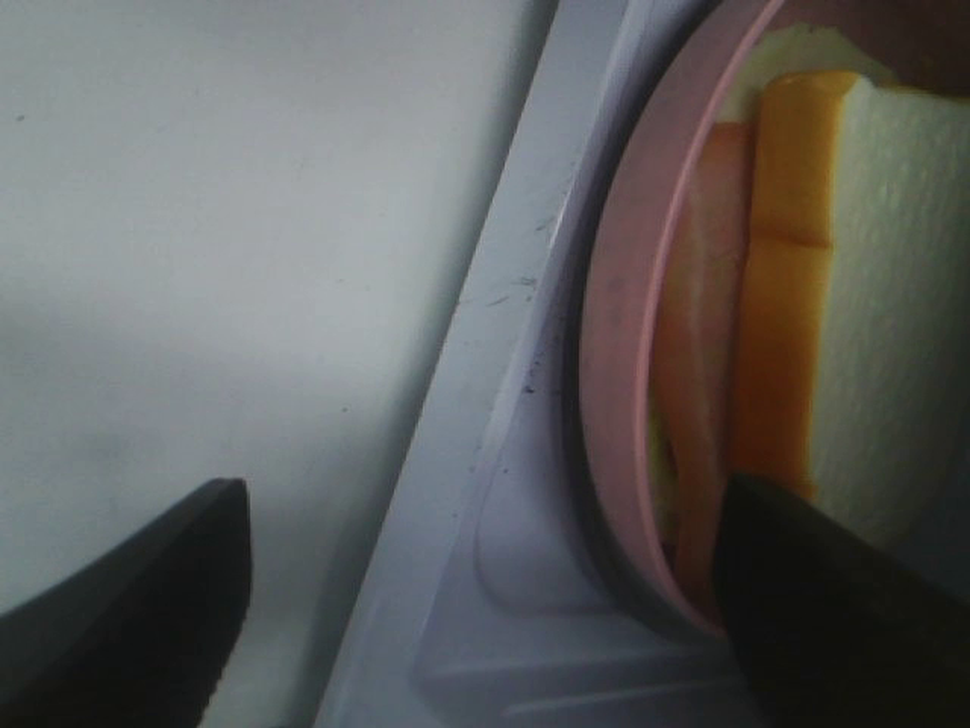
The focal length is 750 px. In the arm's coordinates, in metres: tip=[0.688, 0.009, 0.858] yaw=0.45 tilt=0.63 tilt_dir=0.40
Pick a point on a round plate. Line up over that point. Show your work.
Round plate: pixel (622, 349)
Where the gripper would land: (234, 325)
Error right in the image ≈ 0.060 m
Error up in the image ≈ 0.007 m (measured parallel to the ground, though from here the point appears below the landing spot)
Image right, in the arm's axes = (cos(yaw), sin(yaw)) = (cos(0.45), sin(0.45)) = (0.900, 0.435)
Image up, in the arm's axes = (-sin(yaw), cos(yaw)) = (-0.435, 0.900)
Move = error right · image right + error up · image up = 0.060 · (0.900, 0.435) + 0.007 · (-0.435, 0.900) = (0.051, 0.032) m
Target = tip + move = (0.688, 0.009) + (0.051, 0.032) = (0.739, 0.041) m
Distance to move = √(0.051² + 0.032²) = 0.060 m
Lined up before moving (within 0.02 m)? 0.060 ≥ 0.02, so no
